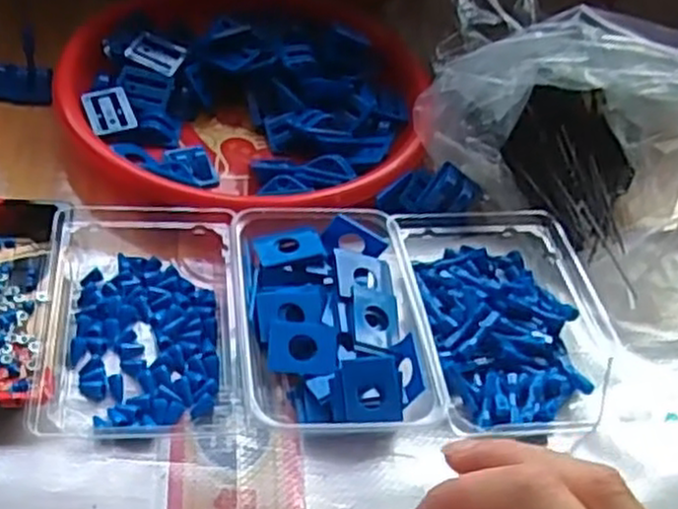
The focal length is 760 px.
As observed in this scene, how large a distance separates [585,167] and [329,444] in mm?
291

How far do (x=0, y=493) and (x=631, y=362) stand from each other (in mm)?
393

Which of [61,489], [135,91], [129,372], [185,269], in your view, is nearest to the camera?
[61,489]

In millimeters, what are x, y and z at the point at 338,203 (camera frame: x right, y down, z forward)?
(-2, -36, 541)

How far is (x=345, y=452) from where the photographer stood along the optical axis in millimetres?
439

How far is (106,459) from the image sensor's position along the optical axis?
0.410 metres

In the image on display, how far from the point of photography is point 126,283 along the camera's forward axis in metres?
0.491

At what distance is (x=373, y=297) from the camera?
19.34 inches

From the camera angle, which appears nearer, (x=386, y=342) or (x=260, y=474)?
(x=260, y=474)

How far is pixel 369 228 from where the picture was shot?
1.716 ft

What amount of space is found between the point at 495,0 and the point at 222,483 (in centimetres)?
42.4

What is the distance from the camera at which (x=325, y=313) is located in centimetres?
47.7

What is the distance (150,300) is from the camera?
48.4 cm

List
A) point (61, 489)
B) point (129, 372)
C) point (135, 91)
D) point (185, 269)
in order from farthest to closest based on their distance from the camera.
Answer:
1. point (135, 91)
2. point (185, 269)
3. point (129, 372)
4. point (61, 489)

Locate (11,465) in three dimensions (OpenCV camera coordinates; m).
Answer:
(-0.179, 0.116, 0.396)

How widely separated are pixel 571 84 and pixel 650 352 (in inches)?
7.65

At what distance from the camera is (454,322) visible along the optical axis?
49.5cm

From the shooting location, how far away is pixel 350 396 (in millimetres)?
438

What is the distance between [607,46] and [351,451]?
1.141 feet

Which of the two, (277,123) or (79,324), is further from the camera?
(277,123)

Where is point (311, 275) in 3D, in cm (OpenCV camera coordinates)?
(-1.9, 1.4, 49.6)

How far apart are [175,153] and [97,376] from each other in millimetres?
206

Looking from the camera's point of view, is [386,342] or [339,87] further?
[339,87]
